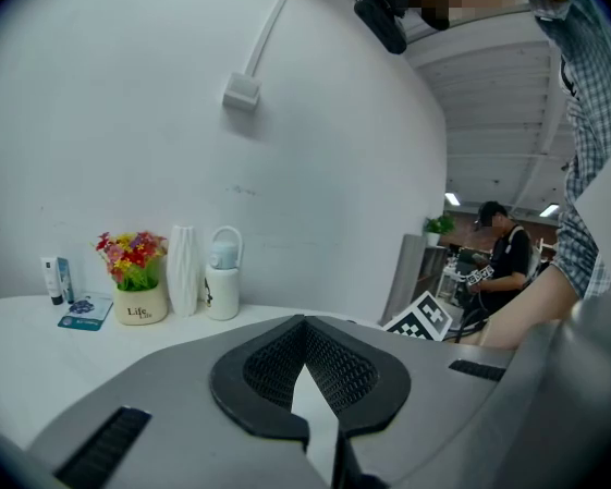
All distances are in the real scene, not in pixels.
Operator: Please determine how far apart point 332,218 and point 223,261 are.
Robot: about 40.8 cm
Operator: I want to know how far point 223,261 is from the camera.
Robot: about 33.0 cm
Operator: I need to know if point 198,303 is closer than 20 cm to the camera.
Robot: nope
